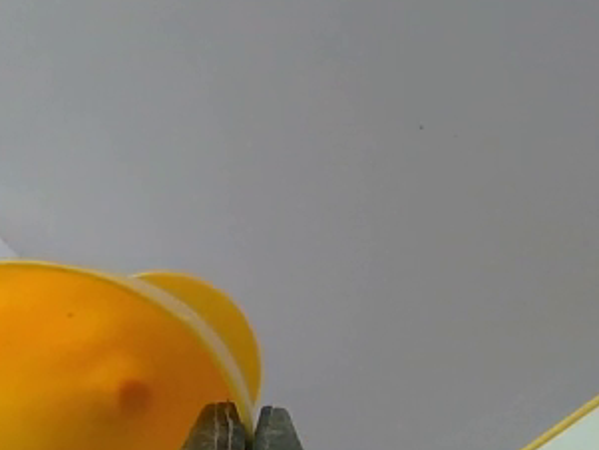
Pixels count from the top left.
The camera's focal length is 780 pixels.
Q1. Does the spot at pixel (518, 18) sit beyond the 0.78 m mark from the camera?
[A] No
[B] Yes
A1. A

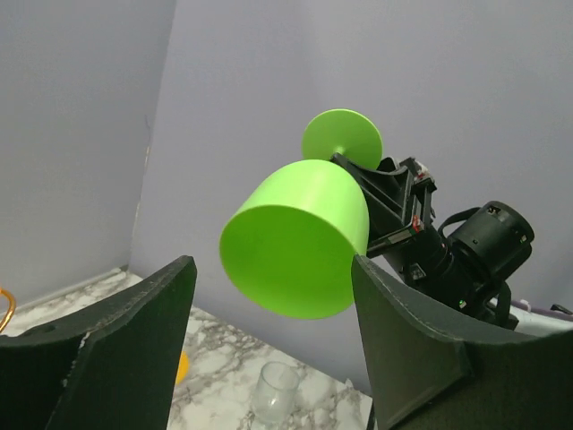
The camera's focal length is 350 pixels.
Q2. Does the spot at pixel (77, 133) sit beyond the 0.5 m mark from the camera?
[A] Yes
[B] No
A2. A

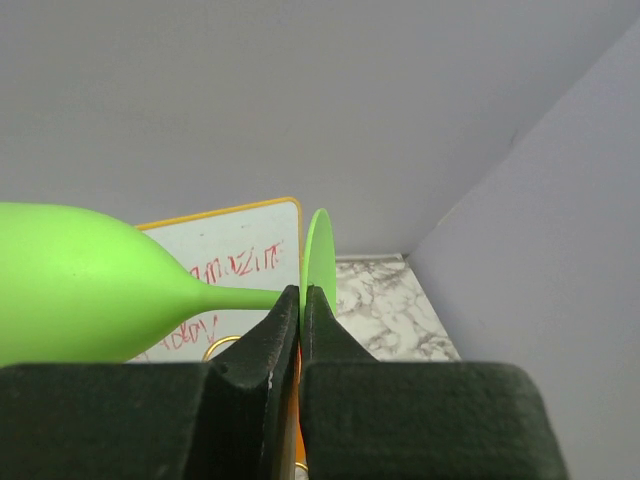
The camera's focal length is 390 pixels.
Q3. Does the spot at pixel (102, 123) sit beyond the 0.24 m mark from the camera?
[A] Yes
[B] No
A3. A

